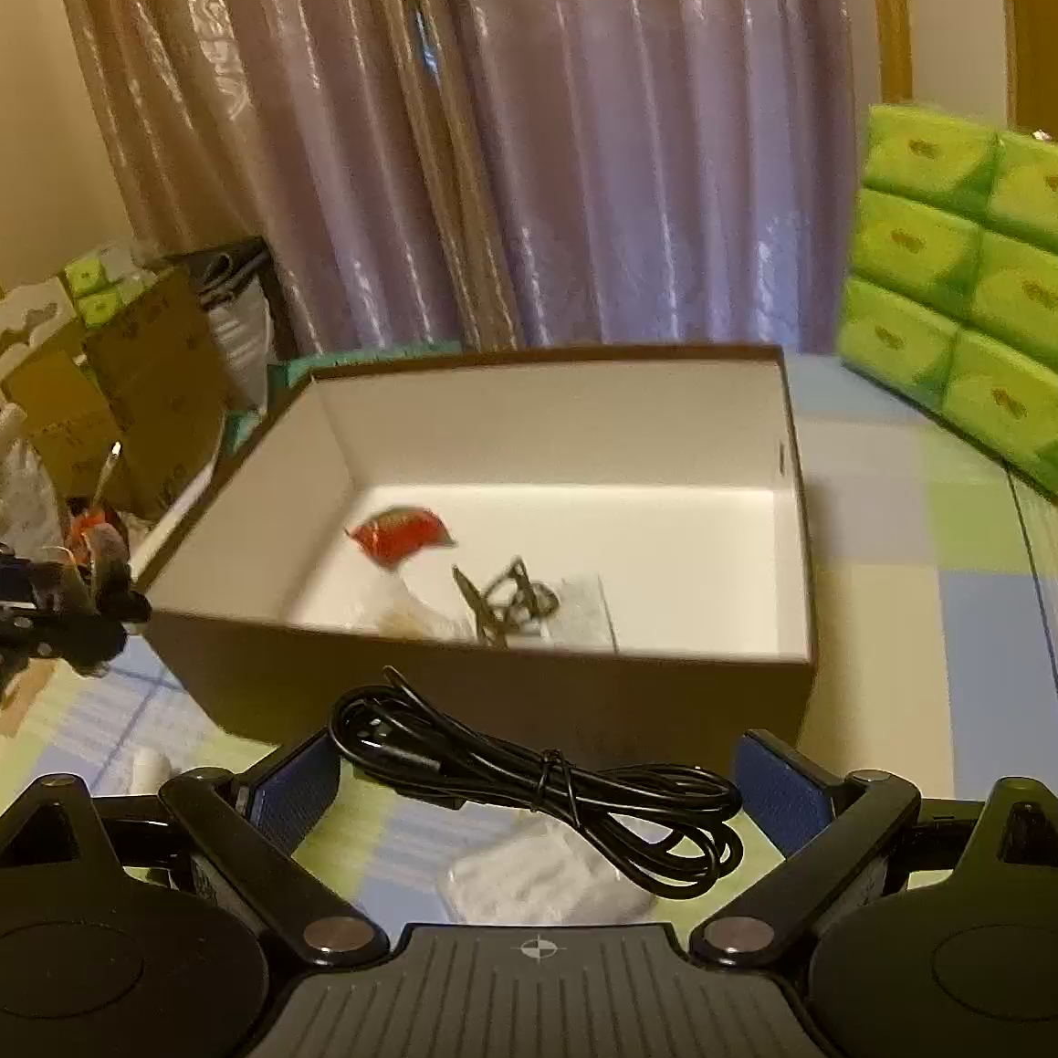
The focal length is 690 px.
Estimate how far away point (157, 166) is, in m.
1.334
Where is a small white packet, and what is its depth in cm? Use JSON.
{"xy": [541, 875], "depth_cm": 28.1}
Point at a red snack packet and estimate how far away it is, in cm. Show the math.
Position in the image: (394, 533)
Opposite edges: (363, 549), (438, 518)
Span in pixels = sqrt((438 - 363)^2 + (549 - 518)^2) = 81 px
True span: about 5.6 cm
Depth = focal length * true span / span in pixels = 690 * 5.6 / 81 = 47.7 cm
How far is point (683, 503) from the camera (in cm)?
46.7
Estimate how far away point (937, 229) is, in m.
0.409
